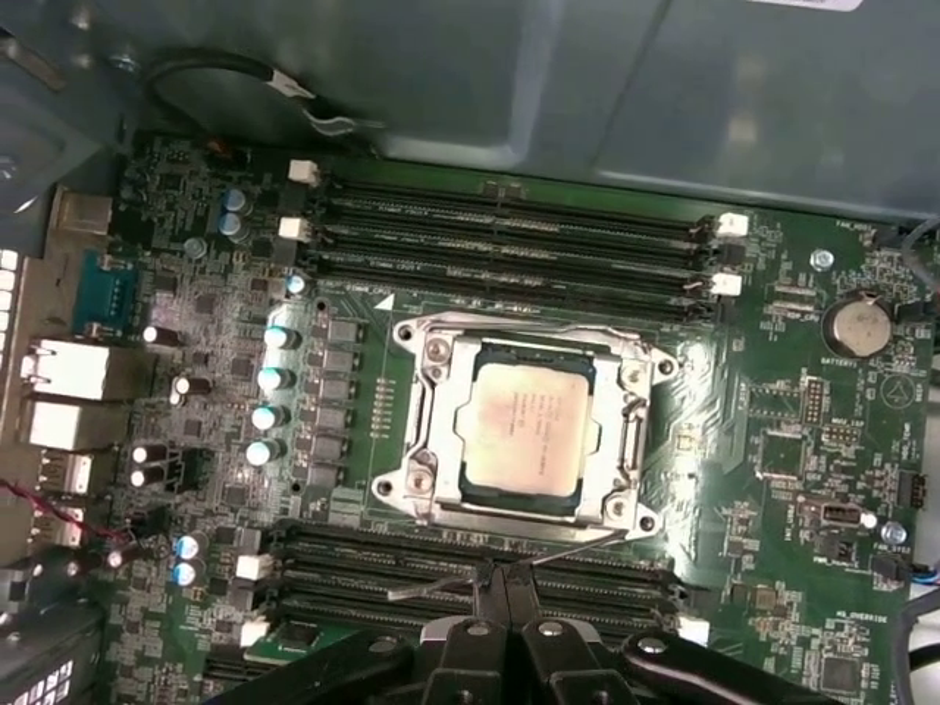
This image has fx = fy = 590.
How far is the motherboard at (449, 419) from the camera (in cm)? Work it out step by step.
Actual size ≈ 28.8 cm
Edges: (131, 419), (924, 420)
Size in the image = √((924 − 131)² + (420 − 419)²) = 793 px
Depth = focal length × actual size ÷ size in the image = 590 × 28.8 ÷ 793 = 21.4 cm
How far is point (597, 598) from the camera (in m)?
0.20
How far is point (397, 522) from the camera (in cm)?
20.8
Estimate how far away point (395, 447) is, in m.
0.21
